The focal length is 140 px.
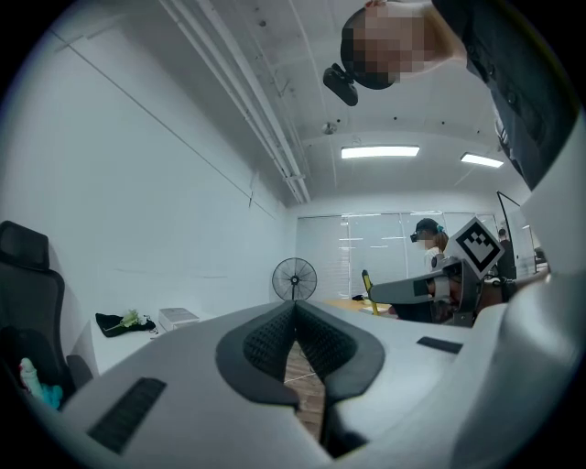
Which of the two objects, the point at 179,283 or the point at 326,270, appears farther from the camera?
the point at 326,270

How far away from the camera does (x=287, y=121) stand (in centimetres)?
161.8

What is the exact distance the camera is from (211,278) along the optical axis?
116.3 centimetres

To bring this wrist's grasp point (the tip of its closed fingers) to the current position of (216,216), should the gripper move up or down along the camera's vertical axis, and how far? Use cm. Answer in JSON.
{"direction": "up", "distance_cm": 21.9}

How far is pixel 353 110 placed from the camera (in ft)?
5.648

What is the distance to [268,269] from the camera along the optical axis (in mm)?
2224

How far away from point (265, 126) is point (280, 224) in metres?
1.758

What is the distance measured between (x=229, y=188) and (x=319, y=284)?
2192mm

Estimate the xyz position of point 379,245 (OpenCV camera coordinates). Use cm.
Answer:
(163.1, 24.1, 239.9)

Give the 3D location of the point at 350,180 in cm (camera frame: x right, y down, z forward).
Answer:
(125.4, -117.9, 287.0)

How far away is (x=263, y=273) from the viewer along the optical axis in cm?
205.4

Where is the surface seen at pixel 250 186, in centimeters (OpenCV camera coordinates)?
(-60.8, -65.3, 181.7)

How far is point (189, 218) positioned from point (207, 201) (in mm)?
250

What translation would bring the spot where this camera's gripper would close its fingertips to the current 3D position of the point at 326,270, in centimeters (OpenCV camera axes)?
(60.5, 65.9, 243.9)

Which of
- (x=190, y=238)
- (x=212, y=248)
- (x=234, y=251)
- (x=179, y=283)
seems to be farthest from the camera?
(x=234, y=251)

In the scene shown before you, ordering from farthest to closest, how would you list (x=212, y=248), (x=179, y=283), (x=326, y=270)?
(x=326, y=270) → (x=212, y=248) → (x=179, y=283)

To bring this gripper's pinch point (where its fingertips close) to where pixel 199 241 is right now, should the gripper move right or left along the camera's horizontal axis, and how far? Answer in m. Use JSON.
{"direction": "left", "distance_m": 0.833}

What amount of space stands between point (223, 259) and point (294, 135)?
2.043 meters

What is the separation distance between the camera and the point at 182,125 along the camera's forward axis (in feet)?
2.577

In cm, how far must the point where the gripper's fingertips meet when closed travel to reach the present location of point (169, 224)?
115.9

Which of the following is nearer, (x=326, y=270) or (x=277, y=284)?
(x=277, y=284)

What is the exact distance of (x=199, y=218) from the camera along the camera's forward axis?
3.495 ft

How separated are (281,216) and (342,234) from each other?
128.4 cm

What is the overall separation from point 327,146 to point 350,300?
2.862 meters

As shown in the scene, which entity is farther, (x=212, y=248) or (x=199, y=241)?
(x=212, y=248)

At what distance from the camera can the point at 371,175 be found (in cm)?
276.5

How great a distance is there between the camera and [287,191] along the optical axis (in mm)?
3150
